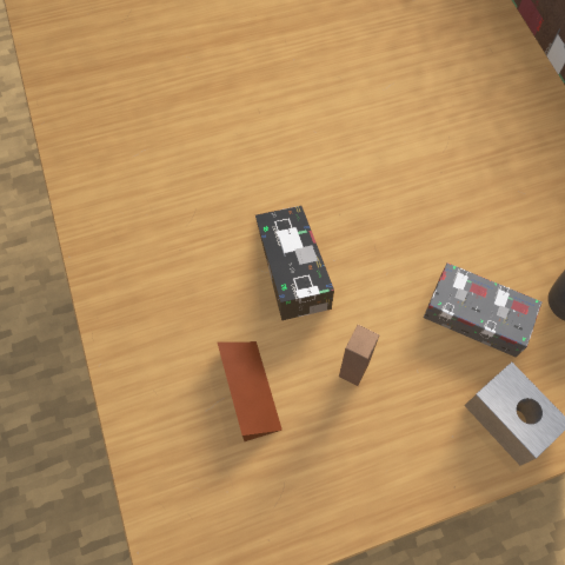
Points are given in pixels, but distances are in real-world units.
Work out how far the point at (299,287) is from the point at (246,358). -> 10.5 centimeters.
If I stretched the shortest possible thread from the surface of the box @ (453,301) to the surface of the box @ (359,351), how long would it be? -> 9.3 centimeters.
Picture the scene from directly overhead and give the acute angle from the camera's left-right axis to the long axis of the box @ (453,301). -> 26°.
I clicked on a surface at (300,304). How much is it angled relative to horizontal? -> 89°.
